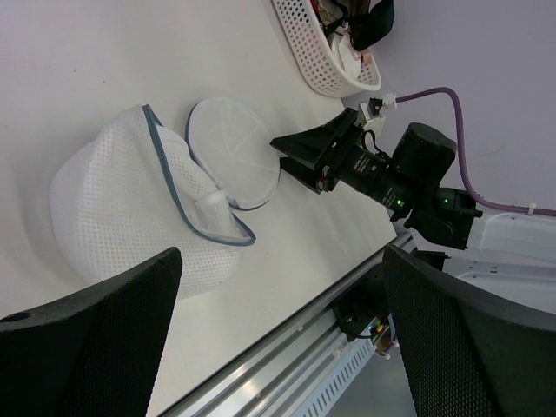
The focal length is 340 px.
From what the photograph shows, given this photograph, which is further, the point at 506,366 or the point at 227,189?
the point at 227,189

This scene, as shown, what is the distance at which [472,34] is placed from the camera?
0.690 meters

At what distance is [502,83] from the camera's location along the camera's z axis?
2.206 ft

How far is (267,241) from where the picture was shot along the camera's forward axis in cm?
48.7

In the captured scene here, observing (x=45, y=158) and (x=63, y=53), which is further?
(x=63, y=53)

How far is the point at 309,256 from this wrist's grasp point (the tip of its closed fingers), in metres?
0.402

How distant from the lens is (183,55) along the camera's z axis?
48.3 cm

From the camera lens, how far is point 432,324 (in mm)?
98

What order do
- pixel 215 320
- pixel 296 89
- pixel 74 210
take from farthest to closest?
pixel 296 89 → pixel 215 320 → pixel 74 210

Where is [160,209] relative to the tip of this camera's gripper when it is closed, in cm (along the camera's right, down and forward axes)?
(-11.1, -1.9, 16.3)

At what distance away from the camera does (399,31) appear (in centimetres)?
77.4

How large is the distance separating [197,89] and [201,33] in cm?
11.2

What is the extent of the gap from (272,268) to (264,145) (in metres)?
0.193

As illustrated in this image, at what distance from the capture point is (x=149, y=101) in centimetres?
41.6

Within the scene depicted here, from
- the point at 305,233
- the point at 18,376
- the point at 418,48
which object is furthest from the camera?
the point at 418,48

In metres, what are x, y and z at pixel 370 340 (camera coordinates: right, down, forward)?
(0.152, 0.227, 0.588)

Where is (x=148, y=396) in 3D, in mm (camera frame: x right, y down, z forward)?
(-45, 62, 113)

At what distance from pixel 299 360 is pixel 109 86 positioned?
41.6 centimetres

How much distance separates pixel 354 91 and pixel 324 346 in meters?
0.542

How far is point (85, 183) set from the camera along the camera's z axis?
0.264m

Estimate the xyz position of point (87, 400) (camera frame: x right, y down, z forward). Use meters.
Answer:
(-0.046, 0.045, 0.079)

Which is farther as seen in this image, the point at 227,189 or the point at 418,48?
the point at 418,48

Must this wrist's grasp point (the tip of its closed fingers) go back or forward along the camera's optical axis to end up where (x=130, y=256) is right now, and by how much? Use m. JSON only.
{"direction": "forward", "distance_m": 0.143}

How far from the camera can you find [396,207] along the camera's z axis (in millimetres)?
457

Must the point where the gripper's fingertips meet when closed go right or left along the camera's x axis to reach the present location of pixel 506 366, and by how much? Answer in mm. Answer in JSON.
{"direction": "right", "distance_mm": 45}

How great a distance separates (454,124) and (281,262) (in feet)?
1.712

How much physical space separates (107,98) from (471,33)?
703 mm
